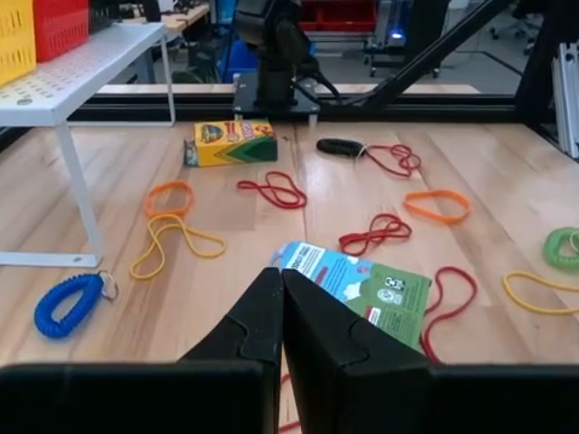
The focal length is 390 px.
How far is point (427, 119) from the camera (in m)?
0.56
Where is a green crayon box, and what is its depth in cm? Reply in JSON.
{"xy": [364, 284], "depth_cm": 26.5}
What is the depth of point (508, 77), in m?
3.09
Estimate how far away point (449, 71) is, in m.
3.29
